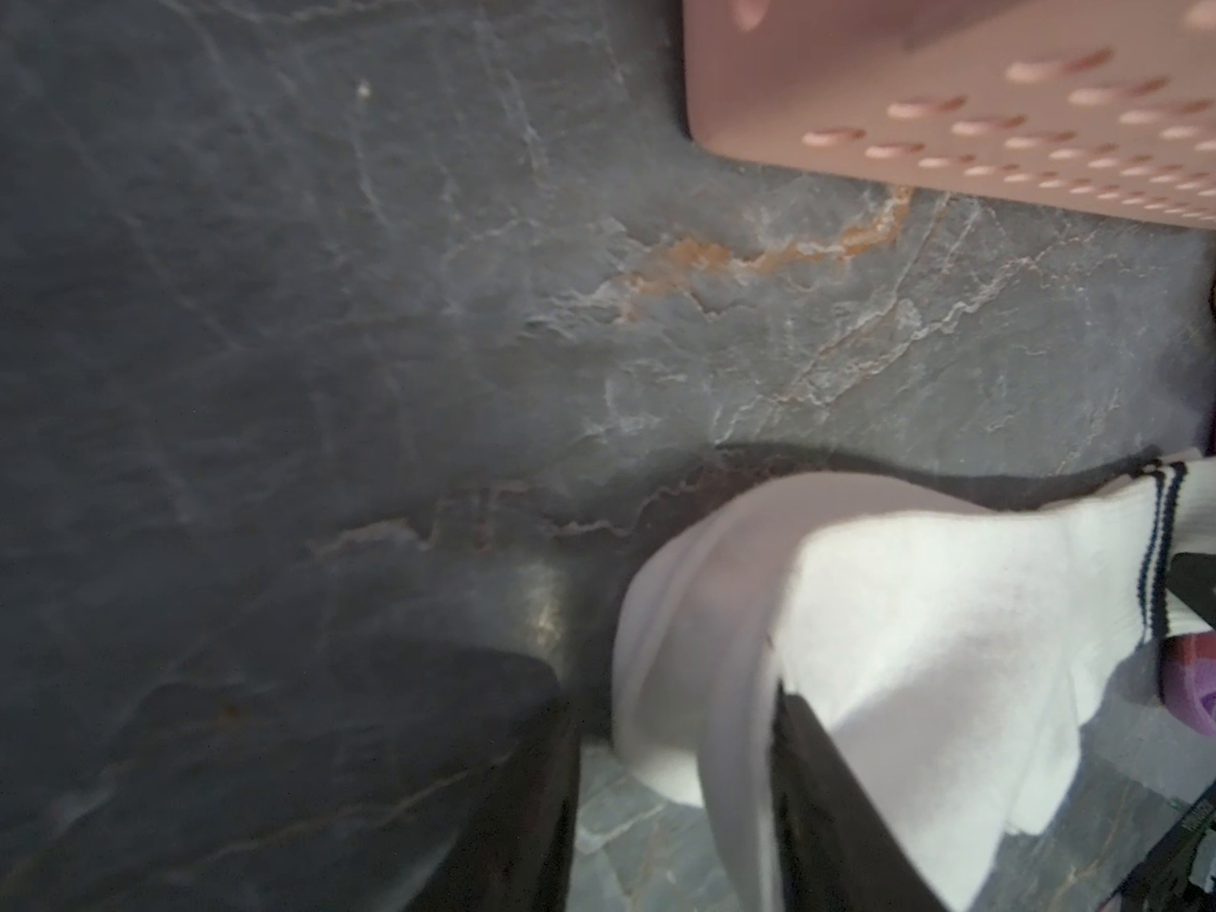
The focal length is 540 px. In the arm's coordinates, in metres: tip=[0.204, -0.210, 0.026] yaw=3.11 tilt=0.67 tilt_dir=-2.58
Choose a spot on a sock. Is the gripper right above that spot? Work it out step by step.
Sock: at (948, 622)
Where the gripper would land: (660, 726)
Offset right in the picture ~ 0.076 m
Offset up in the picture ~ 0.001 m
Picture right, in the arm's axes = (cos(yaw), sin(yaw)) = (cos(3.11), sin(3.11)) = (-1.000, 0.032)
Picture up, in the arm's axes = (-sin(yaw), cos(yaw)) = (-0.032, -1.000)
Move = offset right * picture right + offset up * picture up = 0.076 * (-1.000, 0.032) + 0.001 * (-0.032, -1.000) = (-0.076, 0.001) m
Target = tip + move = (0.204, -0.210) + (-0.076, 0.001) = (0.128, -0.209) m
Distance to move = sqrt((-0.076)**2 + 0.001**2) = 0.076 m
Lined up (within 0.02 m)? 0.076 >= 0.02, so no
